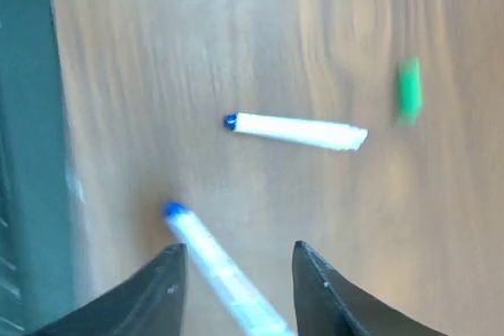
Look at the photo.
Keeping the white pen near (x=336, y=135) where it is, which way must the blue cap near (x=172, y=209) be moved to reach it, right or left?
=> right
quick one: in the image, would the blue cap near (x=172, y=209) go down or up to get to the white pen near (x=336, y=135)?
=> up
Would going 20 cm forward take the gripper's fingertips beyond the white pen near (x=336, y=135)? Yes or no?
=> yes
